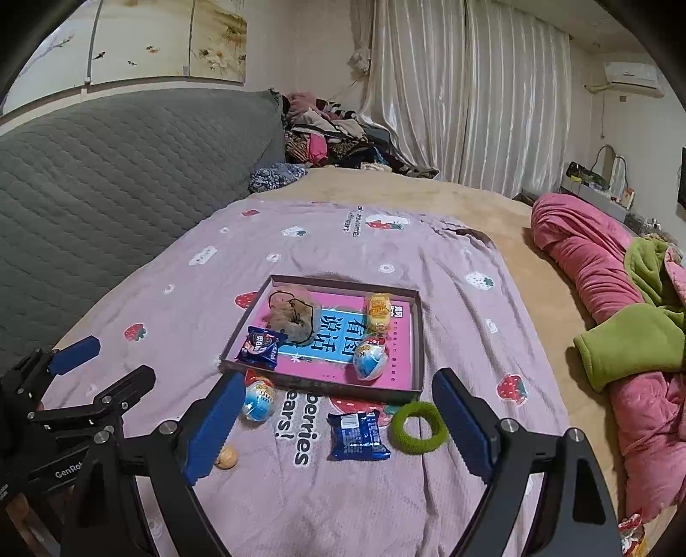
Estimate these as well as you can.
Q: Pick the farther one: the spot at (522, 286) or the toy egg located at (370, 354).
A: spot at (522, 286)
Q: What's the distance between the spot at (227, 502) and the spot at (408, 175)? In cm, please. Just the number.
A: 233.4
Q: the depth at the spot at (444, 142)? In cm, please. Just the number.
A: 209.3
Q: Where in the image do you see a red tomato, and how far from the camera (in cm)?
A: No red tomato visible.
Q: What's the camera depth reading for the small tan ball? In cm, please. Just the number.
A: 25.4
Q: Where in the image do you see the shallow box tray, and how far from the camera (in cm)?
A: (418, 339), 42.7 cm
